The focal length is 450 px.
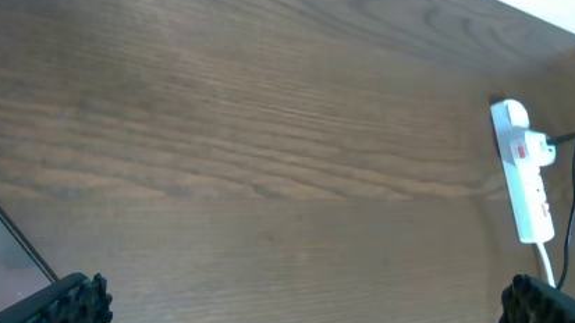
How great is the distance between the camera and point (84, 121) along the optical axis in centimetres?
35.1

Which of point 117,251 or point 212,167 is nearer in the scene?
point 117,251

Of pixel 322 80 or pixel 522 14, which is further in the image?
pixel 522 14

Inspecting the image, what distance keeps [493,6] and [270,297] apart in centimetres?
63.6

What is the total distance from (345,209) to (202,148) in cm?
16.3

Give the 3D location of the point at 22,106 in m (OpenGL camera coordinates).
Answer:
(-0.190, 0.040, -0.330)

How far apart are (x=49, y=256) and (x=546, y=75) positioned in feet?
2.692

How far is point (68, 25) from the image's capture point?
14.20 inches

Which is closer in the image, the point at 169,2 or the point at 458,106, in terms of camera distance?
the point at 169,2

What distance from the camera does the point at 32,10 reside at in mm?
349

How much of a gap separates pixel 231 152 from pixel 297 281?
0.432ft

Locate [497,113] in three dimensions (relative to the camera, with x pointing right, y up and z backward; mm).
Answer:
(310, 71, -650)

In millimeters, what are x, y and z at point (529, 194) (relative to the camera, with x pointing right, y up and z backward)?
(337, -46, -615)

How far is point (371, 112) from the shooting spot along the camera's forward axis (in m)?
0.522

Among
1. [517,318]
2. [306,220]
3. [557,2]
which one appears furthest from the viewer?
[557,2]

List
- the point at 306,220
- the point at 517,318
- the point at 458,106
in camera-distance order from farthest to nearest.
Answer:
the point at 458,106, the point at 306,220, the point at 517,318

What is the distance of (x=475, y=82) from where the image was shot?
0.658 meters

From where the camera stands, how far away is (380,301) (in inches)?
18.23

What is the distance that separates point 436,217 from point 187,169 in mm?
310

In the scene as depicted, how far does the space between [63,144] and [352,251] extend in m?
0.281

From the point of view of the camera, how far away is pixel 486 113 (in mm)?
654

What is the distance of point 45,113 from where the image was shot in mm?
337

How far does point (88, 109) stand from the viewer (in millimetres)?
354
